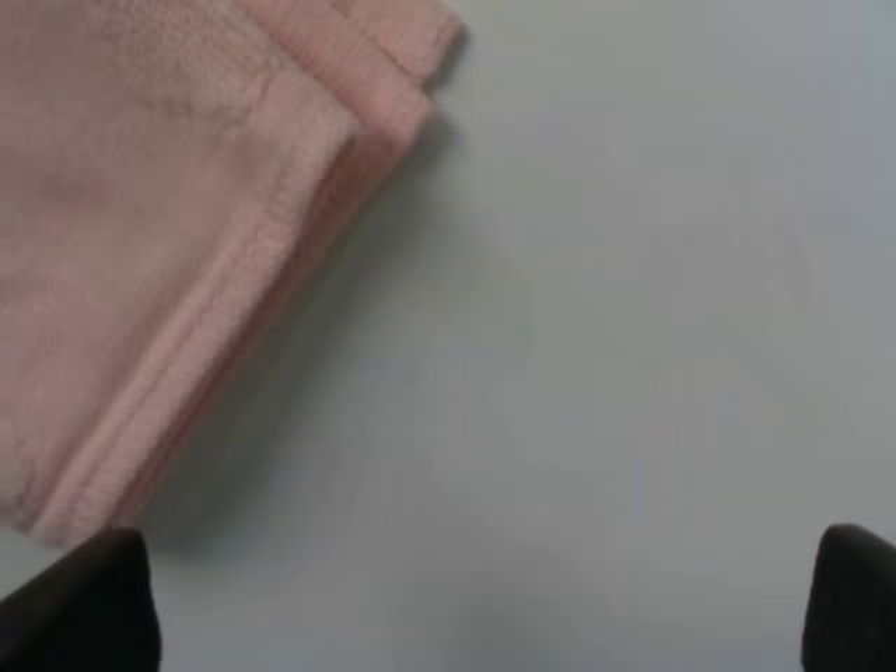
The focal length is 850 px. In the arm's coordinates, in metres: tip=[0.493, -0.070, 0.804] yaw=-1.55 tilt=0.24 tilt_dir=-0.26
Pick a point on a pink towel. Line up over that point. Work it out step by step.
Pink towel: pixel (170, 210)
Where the gripper would land: (430, 422)
Offset right in the image ≈ -0.050 m
Offset up in the image ≈ 0.046 m
Image right, in the arm's axes = (cos(yaw), sin(yaw)) = (cos(-1.55), sin(-1.55)) = (0.021, -1.000)
Image up, in the arm's axes = (-sin(yaw), cos(yaw)) = (1.000, 0.021)
Move = offset right × image right + offset up × image up = -0.050 × (0.021, -1.000) + 0.046 × (1.000, 0.021) = (0.045, 0.051) m
Target = tip + move = (0.493, -0.070) + (0.045, 0.051) = (0.538, -0.019) m
Distance to move = √(0.045² + 0.051²) = 0.068 m
Lined up already (within 0.02 m)? 0.068 ≥ 0.02, so no
